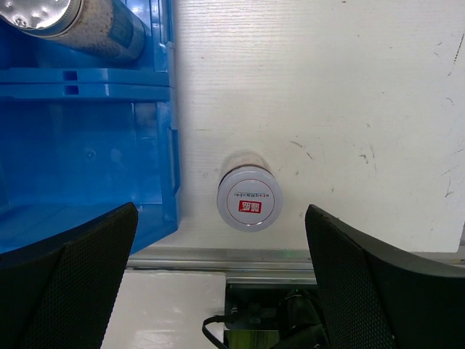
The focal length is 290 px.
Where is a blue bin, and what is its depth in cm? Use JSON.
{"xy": [89, 143], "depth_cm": 34.2}
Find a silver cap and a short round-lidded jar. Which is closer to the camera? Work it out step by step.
Silver cap: pixel (38, 17), depth ≈ 17.1 cm
Short round-lidded jar: pixel (249, 199), depth ≈ 26.2 cm
Compare the depths: 17.1 < 26.2
Answer: silver cap
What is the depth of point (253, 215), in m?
0.266
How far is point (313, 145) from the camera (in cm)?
34.5
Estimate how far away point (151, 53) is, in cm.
31.6
